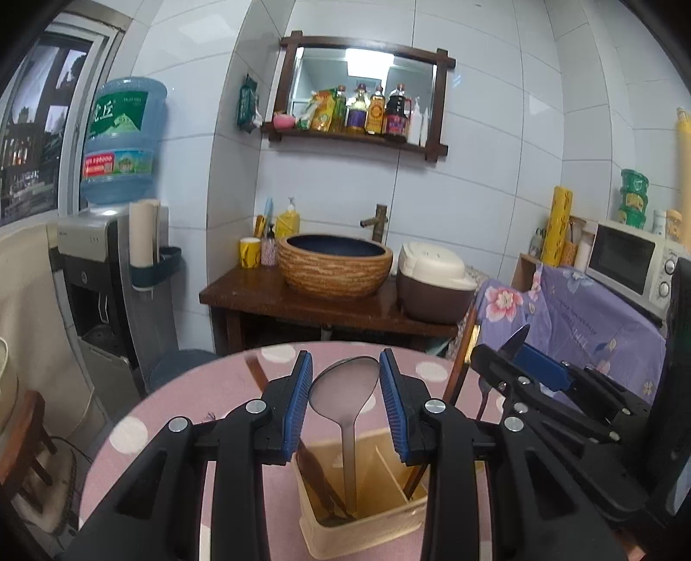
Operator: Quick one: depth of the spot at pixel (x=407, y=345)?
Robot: It's about 0.802 m away.
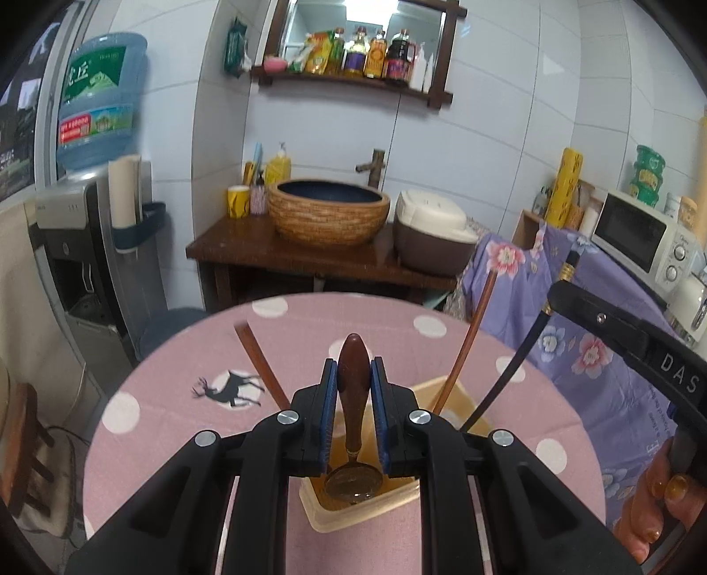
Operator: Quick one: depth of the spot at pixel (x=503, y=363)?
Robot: It's about 0.461 m away.
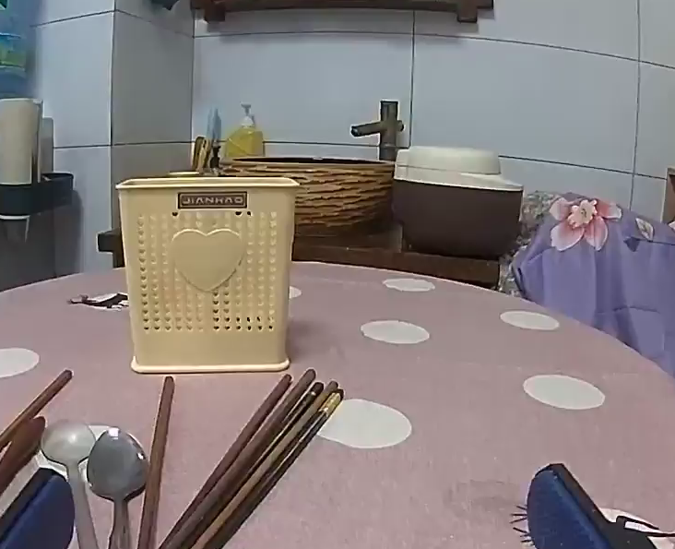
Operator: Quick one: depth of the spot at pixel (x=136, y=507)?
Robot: It's about 0.271 m away.
